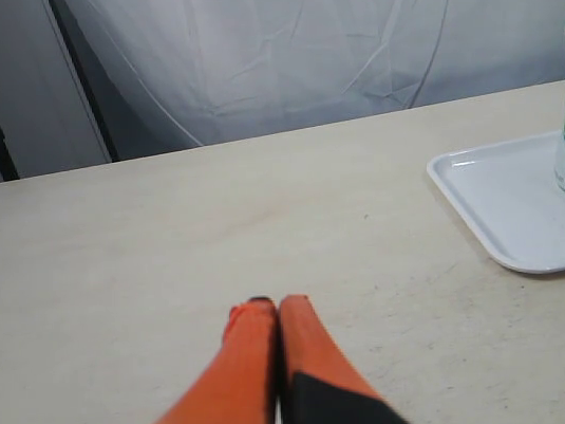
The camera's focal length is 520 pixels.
What's the z-distance of the surface at <257, 420> from the camera, in millimeters? 71
Order the surface at <54, 221> and the surface at <402, 358> by distance to the camera: which is closest? surface at <402, 358>
Need to know the nearer one: the surface at <228, 47> or the surface at <173, 226>. surface at <173, 226>
What's the distance to the surface at <134, 169> from the camera position, in millimeters? 698
I'm wondering how far the surface at <54, 221> is from the surface at <257, 420>. I need it in millimeters. 596
how far away is the surface at <190, 105> from the camera in this shot
I need it in millimeters. 794
